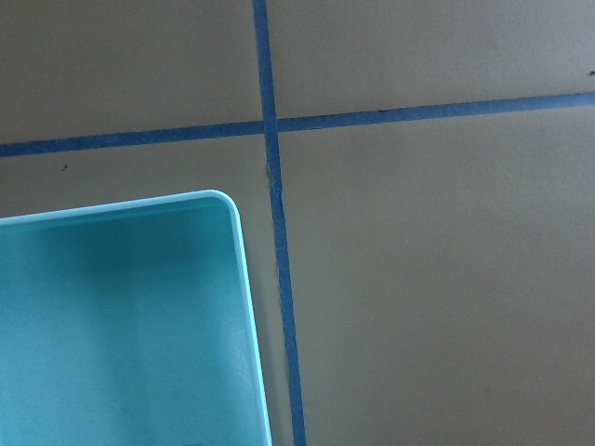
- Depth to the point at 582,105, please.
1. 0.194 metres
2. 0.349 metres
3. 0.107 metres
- 2
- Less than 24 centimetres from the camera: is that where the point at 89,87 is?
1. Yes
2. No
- 2
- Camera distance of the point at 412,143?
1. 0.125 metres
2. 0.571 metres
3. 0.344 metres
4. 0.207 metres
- 3
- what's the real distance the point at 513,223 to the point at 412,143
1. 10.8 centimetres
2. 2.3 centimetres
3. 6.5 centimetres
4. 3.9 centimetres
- 1
